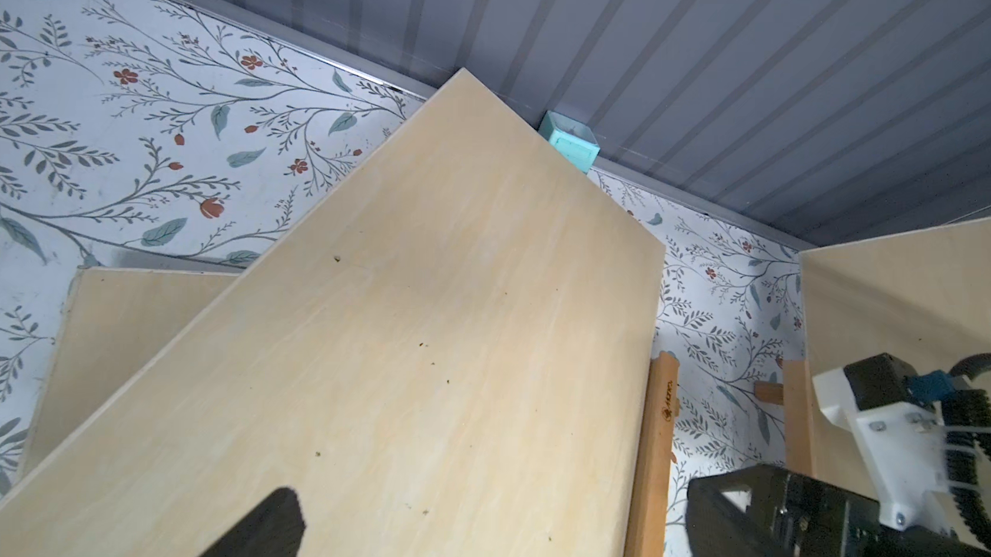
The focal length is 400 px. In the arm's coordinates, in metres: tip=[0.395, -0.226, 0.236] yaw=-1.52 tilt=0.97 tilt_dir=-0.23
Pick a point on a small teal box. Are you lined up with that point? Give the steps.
Small teal box: at (571, 138)
Spot straight below the gripper: (394, 494)
Error right in the picture ≈ 0.163 m
Error up in the picture ≈ 0.323 m
Picture right, in the arm's axes = (cos(yaw), sin(yaw)) = (cos(-1.52), sin(-1.52)) = (0.051, -0.999)
Picture up, in the arm's axes = (-sin(yaw), cos(yaw)) = (0.999, 0.051)
Move = error right × picture right + error up × picture up = 0.163 × (0.051, -0.999) + 0.323 × (0.999, 0.051) = (0.331, -0.146) m
New position = tip + move = (0.395, -0.226) + (0.331, -0.146) = (0.726, -0.372) m
Length of the move = √(0.331² + (-0.146)²) = 0.362 m
Lined up (within 0.02 m)? 0.362 ≥ 0.02, so no
